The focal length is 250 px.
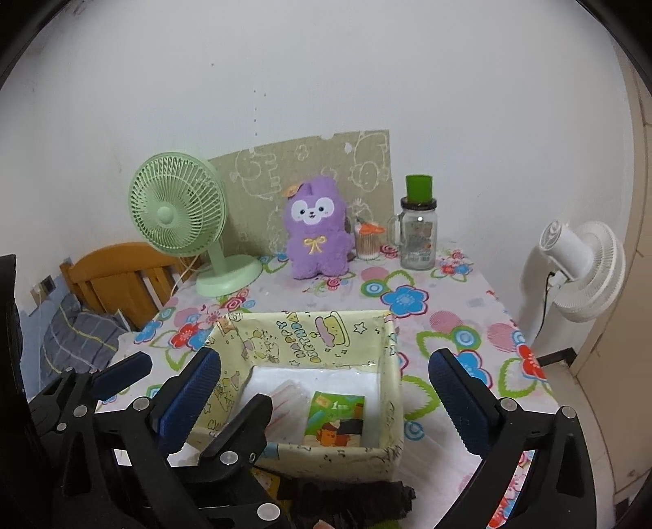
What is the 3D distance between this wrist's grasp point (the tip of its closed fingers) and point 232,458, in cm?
7.5

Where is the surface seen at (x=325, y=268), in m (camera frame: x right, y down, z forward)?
(0.003, -0.020, 0.504)

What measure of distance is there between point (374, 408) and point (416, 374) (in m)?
0.074

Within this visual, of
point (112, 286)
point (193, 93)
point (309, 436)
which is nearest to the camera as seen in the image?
point (309, 436)

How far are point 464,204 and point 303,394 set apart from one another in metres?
0.564

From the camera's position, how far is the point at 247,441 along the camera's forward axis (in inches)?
3.23

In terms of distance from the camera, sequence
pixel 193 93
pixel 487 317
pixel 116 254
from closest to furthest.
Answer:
pixel 487 317 < pixel 193 93 < pixel 116 254

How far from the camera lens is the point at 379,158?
20.20 inches

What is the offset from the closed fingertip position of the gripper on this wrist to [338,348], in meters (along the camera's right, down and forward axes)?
(0.015, 0.042, 0.145)

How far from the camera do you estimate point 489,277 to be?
24.83 inches

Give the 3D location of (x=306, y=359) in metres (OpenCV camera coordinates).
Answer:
(-0.020, 0.097, 0.290)

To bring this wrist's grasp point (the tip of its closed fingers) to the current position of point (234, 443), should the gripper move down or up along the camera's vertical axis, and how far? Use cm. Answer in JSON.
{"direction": "down", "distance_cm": 2.8}

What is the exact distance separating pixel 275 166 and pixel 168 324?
0.429 metres

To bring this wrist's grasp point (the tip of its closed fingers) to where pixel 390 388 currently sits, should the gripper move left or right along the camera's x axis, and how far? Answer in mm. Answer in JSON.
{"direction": "right", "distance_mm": 50}

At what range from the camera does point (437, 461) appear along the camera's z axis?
18.1 cm

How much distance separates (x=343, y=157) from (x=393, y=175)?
0.394 ft

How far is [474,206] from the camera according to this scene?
0.535m

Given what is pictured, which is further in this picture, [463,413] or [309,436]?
[309,436]

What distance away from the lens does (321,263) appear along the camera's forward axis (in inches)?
19.70

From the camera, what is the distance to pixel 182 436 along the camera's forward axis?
0.066 meters

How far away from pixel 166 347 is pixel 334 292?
33.3 cm

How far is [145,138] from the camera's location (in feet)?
1.629

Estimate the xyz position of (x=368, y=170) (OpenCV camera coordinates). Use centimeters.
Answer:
(10.2, -24.8, 53.1)

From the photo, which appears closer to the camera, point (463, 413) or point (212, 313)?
point (463, 413)

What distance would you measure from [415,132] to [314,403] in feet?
1.833

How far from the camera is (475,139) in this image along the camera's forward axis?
17.67 inches
